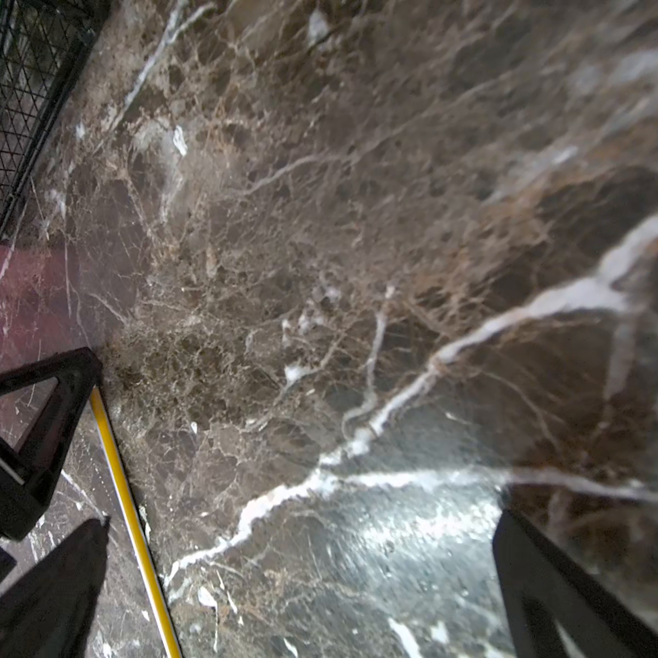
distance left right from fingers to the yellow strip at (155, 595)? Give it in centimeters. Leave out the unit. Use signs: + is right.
-8.0
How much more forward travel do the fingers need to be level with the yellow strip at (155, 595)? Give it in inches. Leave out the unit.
2.7
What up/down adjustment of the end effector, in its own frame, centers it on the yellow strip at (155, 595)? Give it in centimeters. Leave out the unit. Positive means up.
-14.2
